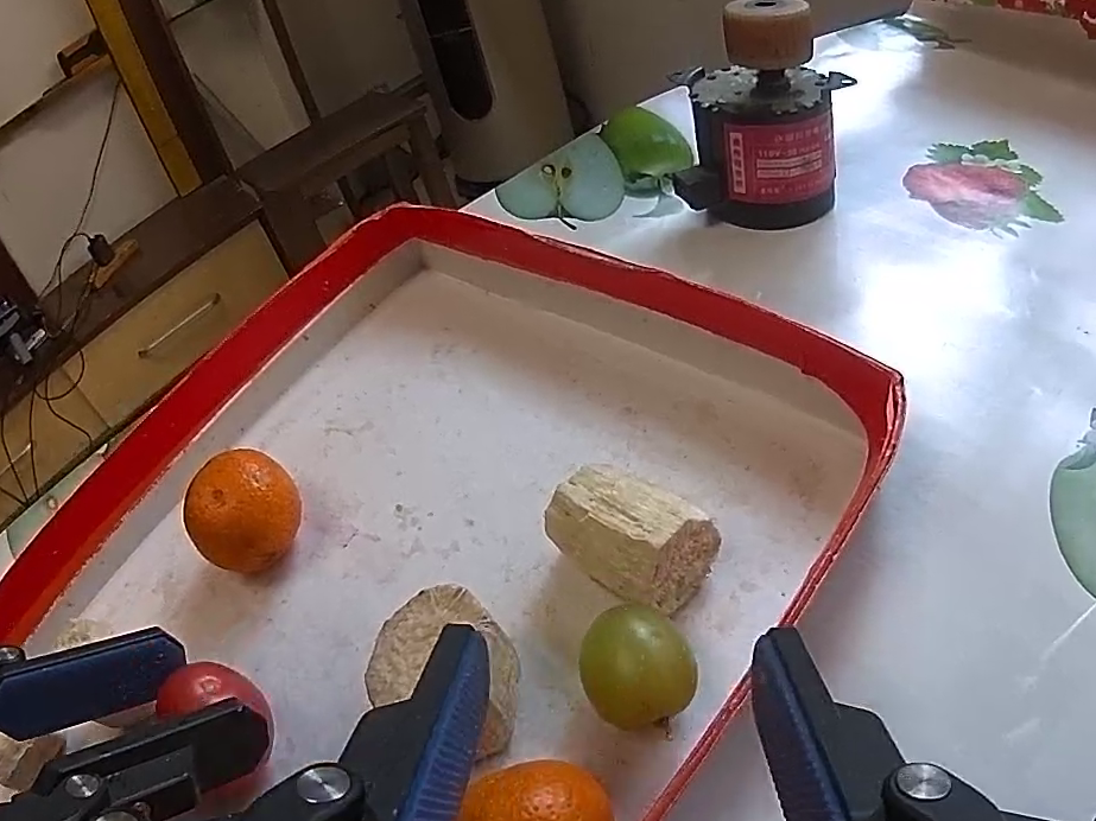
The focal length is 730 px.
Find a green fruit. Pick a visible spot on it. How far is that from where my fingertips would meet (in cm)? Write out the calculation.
Where the fingertips would meet: pixel (619, 657), depth ~ 12.9 cm
Green fruit: pixel (637, 659), depth ~ 14.8 cm
Ahead = object depth - fingertip depth = 14.8 - 12.9 = 1.9 cm
Right of the fingertips ~ 0.4 cm
Down from the fingertips ~ 0.6 cm
Distance = sqrt(ahead**2 + right**2 + down**2) = sqrt(1.9**2 + 0.4**2 + 0.6**2) = 2.0 cm
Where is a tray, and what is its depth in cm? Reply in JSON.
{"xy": [445, 364], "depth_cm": 24.5}
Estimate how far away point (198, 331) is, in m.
1.501
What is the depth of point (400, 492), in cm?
21.3
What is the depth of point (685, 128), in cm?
32.2
